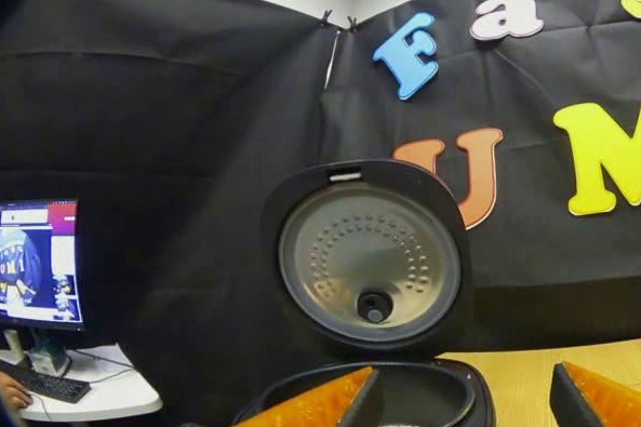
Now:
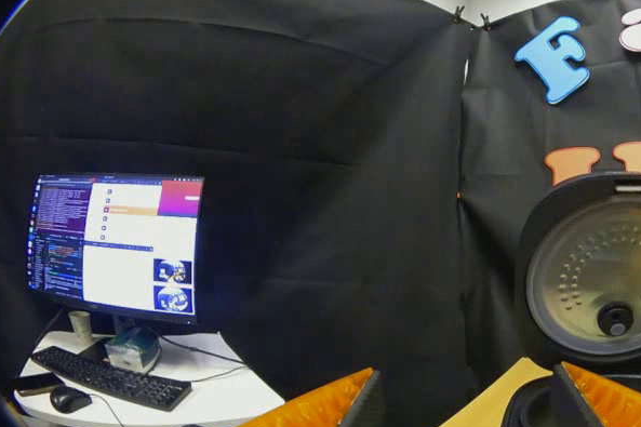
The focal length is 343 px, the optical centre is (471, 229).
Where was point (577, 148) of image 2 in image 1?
[424, 141]
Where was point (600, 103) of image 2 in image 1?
[447, 94]
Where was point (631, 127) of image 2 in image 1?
[476, 115]
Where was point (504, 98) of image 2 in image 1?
[361, 98]
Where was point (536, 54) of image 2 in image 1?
[392, 52]
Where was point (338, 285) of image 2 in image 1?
[209, 293]
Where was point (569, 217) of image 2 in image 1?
[298, 209]
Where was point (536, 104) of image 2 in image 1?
[389, 101]
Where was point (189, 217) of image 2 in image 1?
[69, 236]
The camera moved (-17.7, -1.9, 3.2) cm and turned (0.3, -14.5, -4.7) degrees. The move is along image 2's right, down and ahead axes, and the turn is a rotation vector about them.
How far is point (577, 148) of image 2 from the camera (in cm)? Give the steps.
Match in image 1: (424, 141)
Lens distortion: too large to triangulate
Depth ≈ 93.1 cm
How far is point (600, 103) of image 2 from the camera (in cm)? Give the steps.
Match in image 1: (447, 94)
Lens distortion: too large to triangulate
Depth ≈ 89.1 cm
